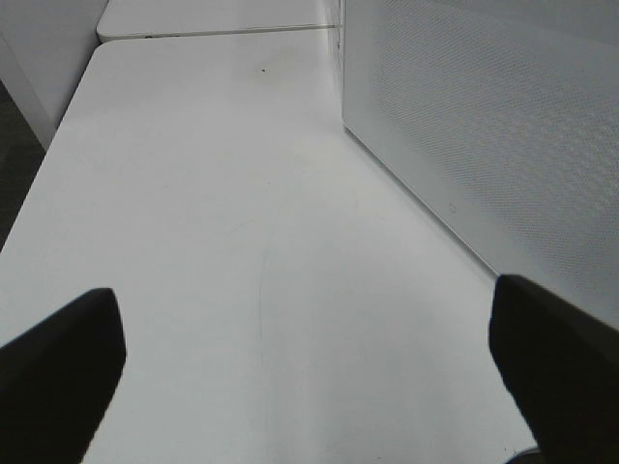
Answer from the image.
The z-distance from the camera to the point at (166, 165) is 0.53 metres.
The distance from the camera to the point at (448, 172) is 0.40 metres.
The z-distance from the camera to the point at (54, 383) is 0.09 metres.
